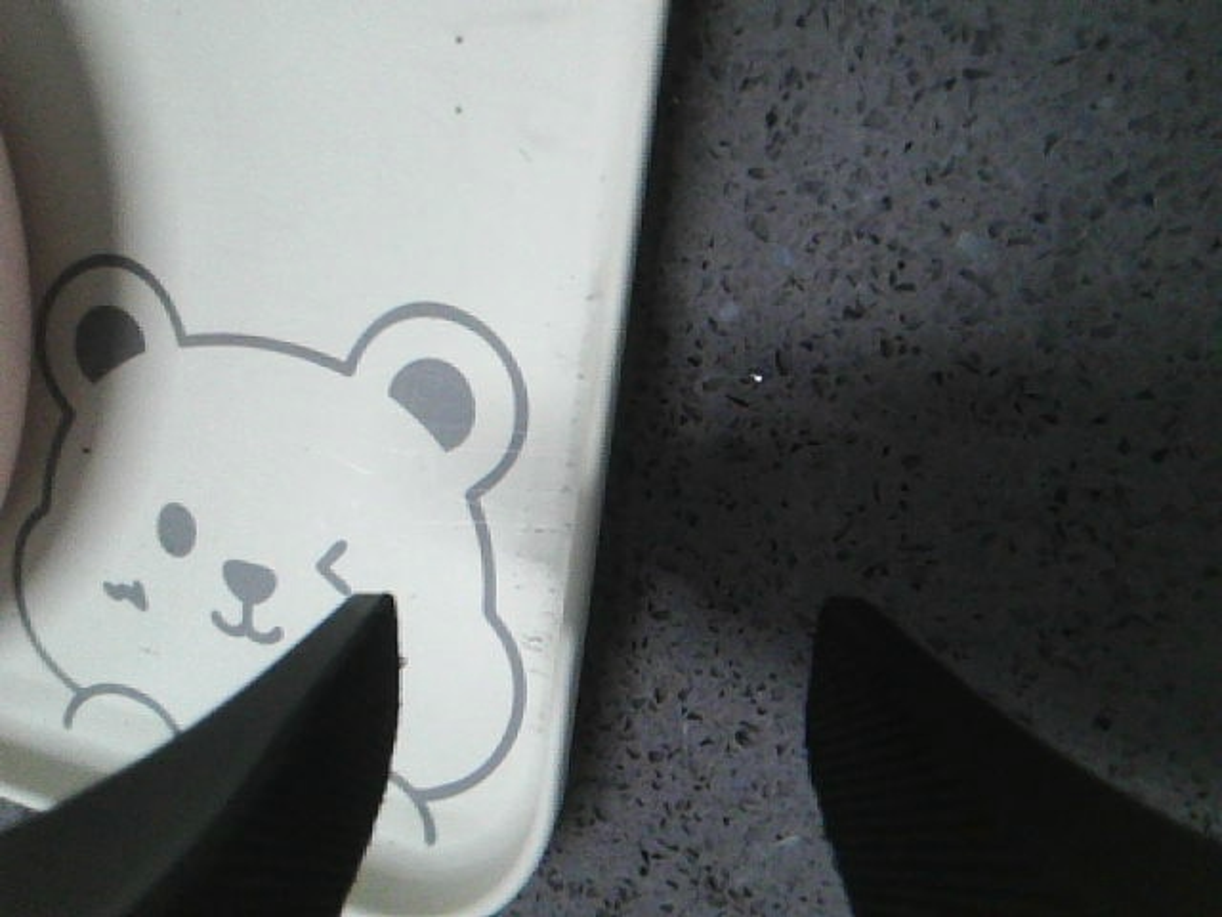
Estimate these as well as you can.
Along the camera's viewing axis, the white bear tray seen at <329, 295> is 6.7 inches out.
